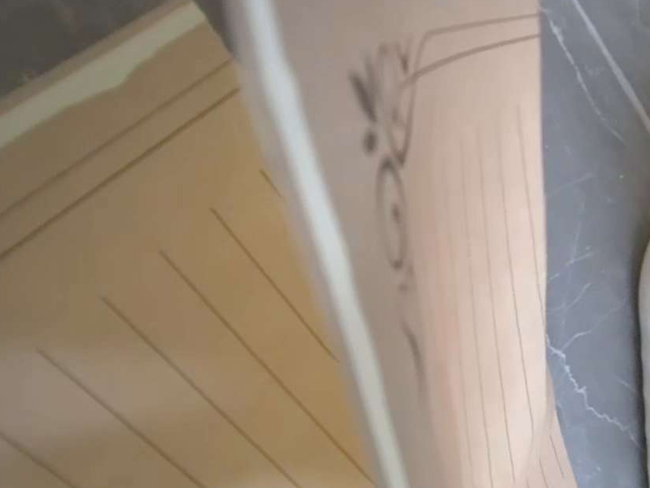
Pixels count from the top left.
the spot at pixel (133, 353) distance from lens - 116 millimeters
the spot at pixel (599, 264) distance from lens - 184 millimeters
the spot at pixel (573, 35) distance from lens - 183 millimeters
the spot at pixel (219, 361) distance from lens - 120 millimeters
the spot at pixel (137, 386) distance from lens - 115 millimeters
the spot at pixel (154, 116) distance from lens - 123 millimeters
